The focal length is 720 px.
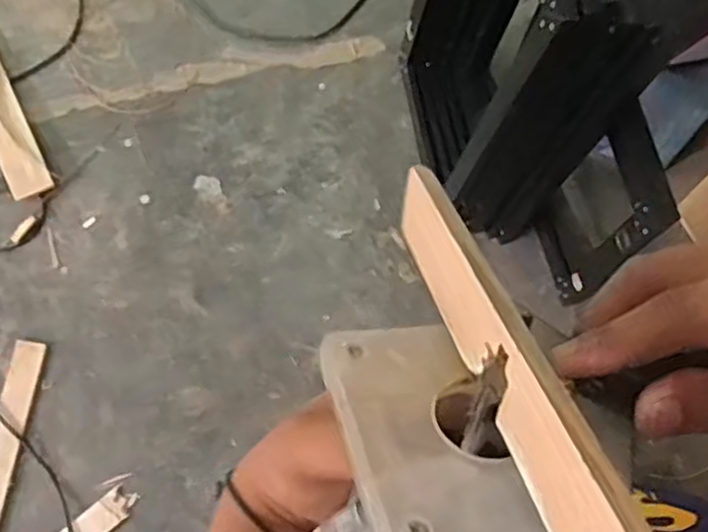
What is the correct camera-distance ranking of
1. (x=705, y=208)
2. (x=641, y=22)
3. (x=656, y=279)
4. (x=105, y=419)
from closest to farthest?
1. (x=656, y=279)
2. (x=641, y=22)
3. (x=705, y=208)
4. (x=105, y=419)

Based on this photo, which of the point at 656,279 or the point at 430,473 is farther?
the point at 656,279

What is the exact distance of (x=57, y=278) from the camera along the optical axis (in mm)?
1484

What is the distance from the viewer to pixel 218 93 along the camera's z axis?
155.2cm

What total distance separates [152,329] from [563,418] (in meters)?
1.33

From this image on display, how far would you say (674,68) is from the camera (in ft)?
3.90

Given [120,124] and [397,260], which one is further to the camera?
[120,124]

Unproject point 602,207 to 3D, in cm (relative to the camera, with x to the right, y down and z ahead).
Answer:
(49.1, -11.2, 139.9)

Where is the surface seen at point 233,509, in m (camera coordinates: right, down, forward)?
(-0.050, 0.103, 0.303)

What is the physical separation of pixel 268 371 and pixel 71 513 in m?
0.44

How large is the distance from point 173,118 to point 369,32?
17.52 inches

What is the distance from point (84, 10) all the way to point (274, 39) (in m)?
0.40

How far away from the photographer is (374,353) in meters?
0.24

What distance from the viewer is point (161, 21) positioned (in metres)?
1.62

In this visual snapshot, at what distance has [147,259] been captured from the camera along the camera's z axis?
4.732 ft

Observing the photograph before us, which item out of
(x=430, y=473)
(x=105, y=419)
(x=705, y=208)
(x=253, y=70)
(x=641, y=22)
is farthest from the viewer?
(x=253, y=70)

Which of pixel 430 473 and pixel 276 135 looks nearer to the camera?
pixel 430 473

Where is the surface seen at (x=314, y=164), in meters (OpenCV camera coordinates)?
(-0.073, -0.199, 1.523)

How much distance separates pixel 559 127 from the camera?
3.383 ft

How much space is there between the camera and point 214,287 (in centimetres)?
144.7

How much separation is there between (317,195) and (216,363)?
398 mm

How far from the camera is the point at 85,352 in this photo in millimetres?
1444

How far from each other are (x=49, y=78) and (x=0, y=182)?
9.42 inches
